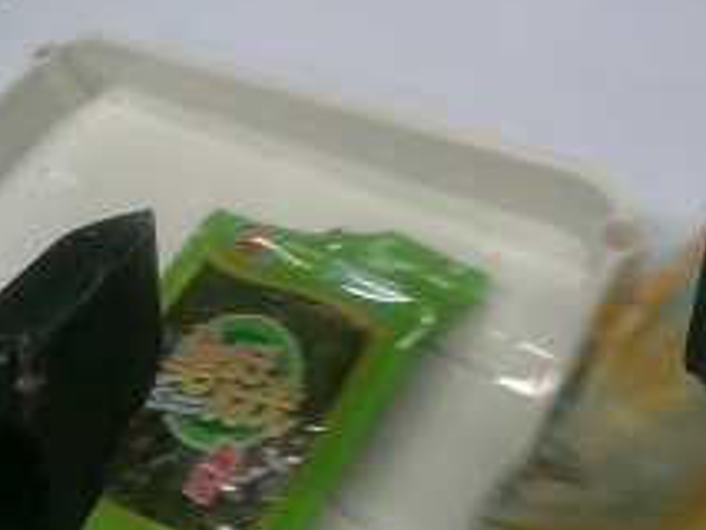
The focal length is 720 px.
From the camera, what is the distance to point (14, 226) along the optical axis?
35.8cm

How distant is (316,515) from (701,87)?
236 millimetres

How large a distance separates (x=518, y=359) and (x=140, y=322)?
191 millimetres

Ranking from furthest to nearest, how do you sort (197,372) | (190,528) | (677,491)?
(197,372), (190,528), (677,491)

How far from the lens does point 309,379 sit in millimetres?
248

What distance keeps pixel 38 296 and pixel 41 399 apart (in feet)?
0.040

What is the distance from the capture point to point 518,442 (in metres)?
0.240

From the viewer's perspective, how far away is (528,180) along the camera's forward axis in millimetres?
267

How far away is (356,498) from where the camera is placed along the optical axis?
243mm

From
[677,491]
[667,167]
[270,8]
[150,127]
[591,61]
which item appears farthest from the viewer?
[270,8]

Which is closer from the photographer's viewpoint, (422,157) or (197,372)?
(197,372)

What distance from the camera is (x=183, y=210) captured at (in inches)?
13.28

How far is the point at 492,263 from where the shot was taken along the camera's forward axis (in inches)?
11.08

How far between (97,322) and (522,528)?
0.076 m

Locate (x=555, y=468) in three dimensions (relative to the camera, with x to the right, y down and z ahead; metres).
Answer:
(0.033, 0.033, 0.120)

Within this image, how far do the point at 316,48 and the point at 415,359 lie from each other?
0.641 feet

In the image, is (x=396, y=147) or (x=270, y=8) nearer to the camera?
(x=396, y=147)

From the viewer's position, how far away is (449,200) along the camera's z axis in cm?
29.9

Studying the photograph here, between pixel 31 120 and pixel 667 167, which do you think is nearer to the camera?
pixel 667 167

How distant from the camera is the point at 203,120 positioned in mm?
366

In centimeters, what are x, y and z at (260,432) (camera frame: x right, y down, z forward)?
(-3.1, 5.5, 24.2)

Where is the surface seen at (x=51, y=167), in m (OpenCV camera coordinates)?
(-0.159, -0.052, 0.378)

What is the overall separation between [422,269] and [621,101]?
0.422ft
